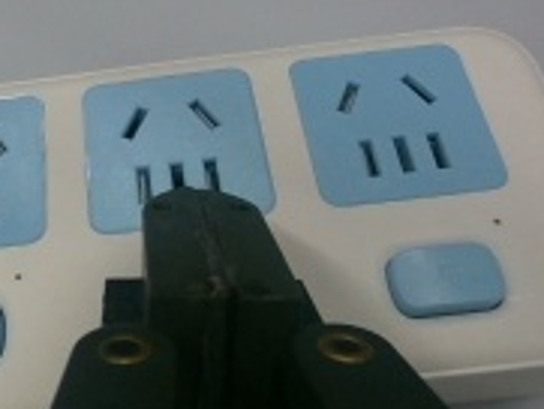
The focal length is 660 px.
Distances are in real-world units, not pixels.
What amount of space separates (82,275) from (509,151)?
8.1cm

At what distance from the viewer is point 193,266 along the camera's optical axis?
79 mm

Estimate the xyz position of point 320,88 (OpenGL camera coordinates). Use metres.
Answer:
(0.009, 0.023, -0.133)

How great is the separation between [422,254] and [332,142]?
0.027m

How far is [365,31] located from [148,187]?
8.8 centimetres

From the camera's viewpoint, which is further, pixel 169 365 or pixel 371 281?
pixel 371 281

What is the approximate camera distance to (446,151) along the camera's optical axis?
0.129m

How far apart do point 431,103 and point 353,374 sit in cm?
7.8

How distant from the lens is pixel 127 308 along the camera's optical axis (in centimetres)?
8.5

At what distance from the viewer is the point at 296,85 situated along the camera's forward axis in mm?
133

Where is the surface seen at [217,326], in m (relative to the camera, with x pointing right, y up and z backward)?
(-0.006, -0.014, -0.075)

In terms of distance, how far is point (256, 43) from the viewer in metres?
0.177

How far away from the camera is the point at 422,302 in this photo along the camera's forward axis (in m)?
0.112

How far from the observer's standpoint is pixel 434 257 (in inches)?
4.58

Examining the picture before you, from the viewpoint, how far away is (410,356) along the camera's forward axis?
110mm

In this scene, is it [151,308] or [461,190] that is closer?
[151,308]

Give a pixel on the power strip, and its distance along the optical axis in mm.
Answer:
(118, 206), 117 mm

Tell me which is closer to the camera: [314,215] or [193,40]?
[314,215]
